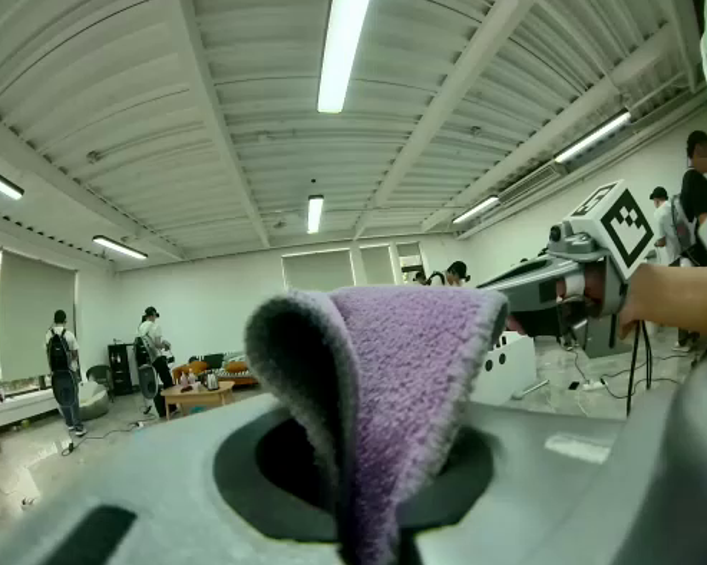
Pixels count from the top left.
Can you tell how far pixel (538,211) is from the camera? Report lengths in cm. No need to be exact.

Estimated at 342 cm.

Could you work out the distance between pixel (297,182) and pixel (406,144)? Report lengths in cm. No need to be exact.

Estimated: 146 cm.

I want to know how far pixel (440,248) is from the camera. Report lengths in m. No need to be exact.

It's roughly 5.30 m from the lens.

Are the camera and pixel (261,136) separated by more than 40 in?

Yes

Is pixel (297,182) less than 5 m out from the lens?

Yes

